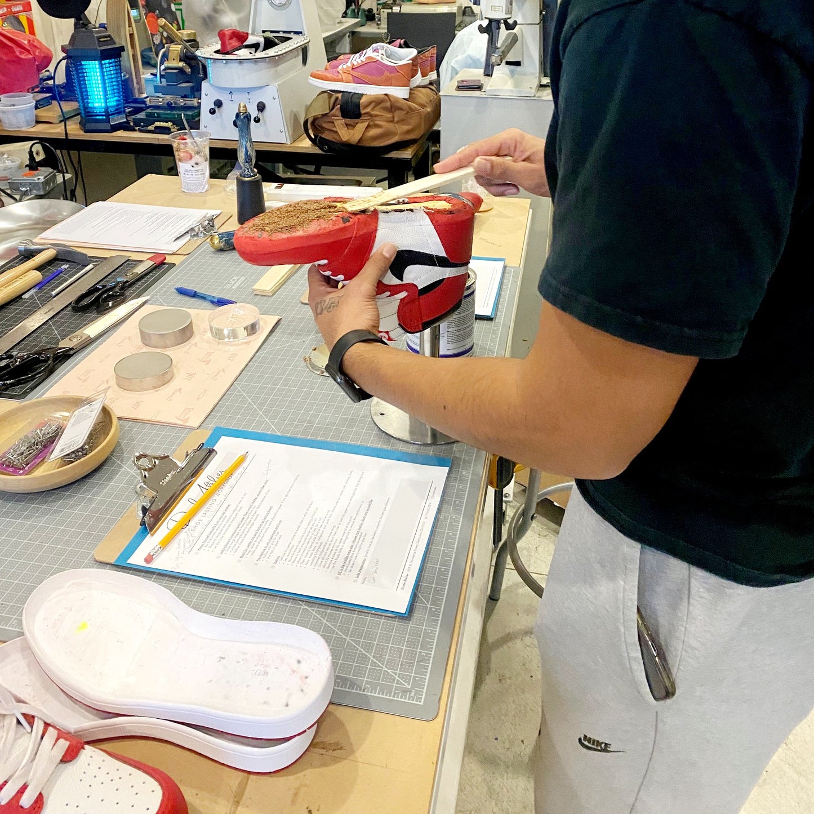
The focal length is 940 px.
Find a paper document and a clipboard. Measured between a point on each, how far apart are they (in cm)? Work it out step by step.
Paper document: at (307, 521), depth ≈ 87.6 cm
Clipboard: at (130, 250), depth ≈ 133.2 cm
Difference in the image plane ≈ 44.4 cm
Depth difference = 133.2 − 87.6 = 45.6 cm
Straight-line distance = √(difference in the image plane² + depth difference²) = √(44.4² + 45.6²) = 63.6 cm
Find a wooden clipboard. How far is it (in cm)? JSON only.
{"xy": [145, 252], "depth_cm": 132.5}
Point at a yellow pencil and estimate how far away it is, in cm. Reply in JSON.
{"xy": [196, 507], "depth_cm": 88.8}
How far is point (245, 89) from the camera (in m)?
1.775
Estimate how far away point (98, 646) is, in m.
0.758
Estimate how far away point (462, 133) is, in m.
1.757
